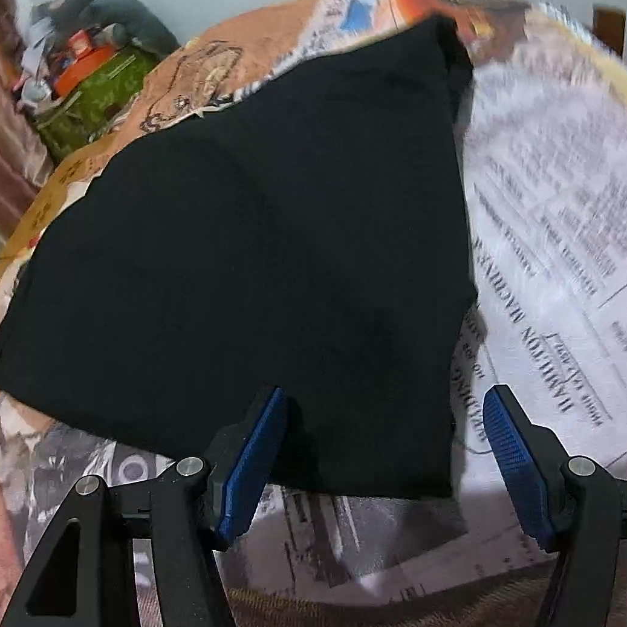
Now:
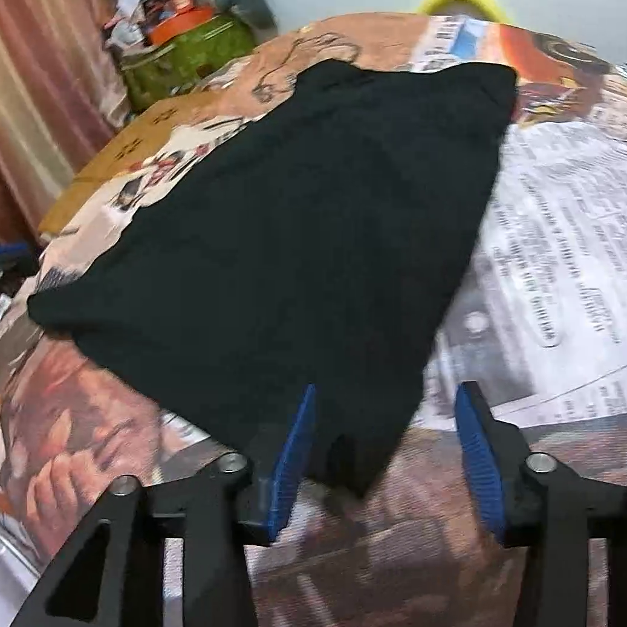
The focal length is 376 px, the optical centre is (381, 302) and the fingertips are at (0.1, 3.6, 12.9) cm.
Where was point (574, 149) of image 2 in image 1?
[497, 102]
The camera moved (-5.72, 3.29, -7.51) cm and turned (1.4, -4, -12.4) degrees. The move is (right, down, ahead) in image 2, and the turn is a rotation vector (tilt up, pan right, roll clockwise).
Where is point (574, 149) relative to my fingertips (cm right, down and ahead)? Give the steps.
Same point in image 1: (497, 102)
Lens distortion: too large to triangulate
Estimated depth ≈ 26.8 cm
Right of the camera ≈ 16.2 cm
Down from the camera ≈ -12.9 cm
From the fingertips = (right, down, depth) - fingertips = (16.2, -12.9, 26.8) - (0.1, 3.6, 12.9) = (16.1, -16.5, 13.9) cm
Would closing now pinch that exact spot? no
